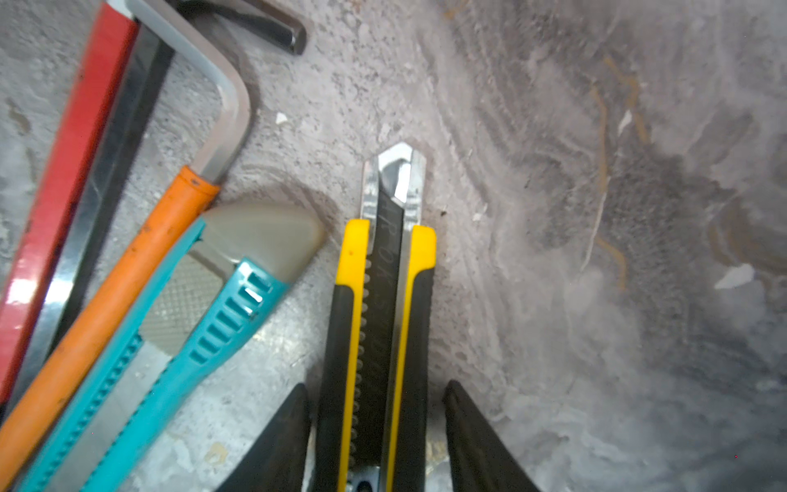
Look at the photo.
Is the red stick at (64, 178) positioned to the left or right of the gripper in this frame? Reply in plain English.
Relative to the end effector, the red stick at (64, 178) falls on the left.
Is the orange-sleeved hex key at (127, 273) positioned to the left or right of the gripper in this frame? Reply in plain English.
Relative to the end effector, the orange-sleeved hex key at (127, 273) falls on the left.
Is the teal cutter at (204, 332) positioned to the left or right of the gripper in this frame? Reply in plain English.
Relative to the end effector, the teal cutter at (204, 332) falls on the left.
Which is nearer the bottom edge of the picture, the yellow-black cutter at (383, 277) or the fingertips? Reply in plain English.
The fingertips are closer to the bottom edge than the yellow-black cutter at (383, 277).
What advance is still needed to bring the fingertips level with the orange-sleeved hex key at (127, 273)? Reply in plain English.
The orange-sleeved hex key at (127, 273) lies ahead of the gripper tips, along the gripper axis, by 0.009 m.
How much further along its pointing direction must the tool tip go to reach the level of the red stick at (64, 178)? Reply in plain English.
Looking down the gripper's axis, the fingertips are behind the red stick at (64, 178) by 0.024 m.
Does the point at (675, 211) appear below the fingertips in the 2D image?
No.
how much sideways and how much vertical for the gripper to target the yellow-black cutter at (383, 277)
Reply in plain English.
The alignment correction needed for the yellow-black cutter at (383, 277) in the tool frame is 0.004 m to the right and 0.037 m up.
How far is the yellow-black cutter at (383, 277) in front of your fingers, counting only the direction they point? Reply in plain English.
The approach-axis offset between the TCP and the yellow-black cutter at (383, 277) is 0.014 m.
